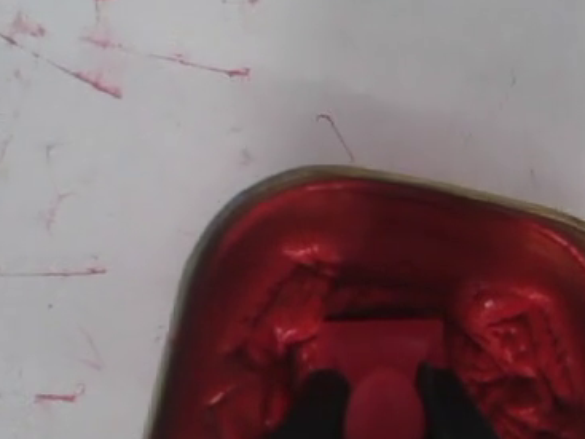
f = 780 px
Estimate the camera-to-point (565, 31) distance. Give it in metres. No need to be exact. 0.20 m
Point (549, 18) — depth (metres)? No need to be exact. 0.20 m
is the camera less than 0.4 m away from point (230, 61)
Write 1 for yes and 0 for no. 1
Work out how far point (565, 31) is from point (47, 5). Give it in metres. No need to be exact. 0.13 m
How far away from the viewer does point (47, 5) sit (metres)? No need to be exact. 0.20 m
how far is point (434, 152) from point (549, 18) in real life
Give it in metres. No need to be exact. 0.05 m
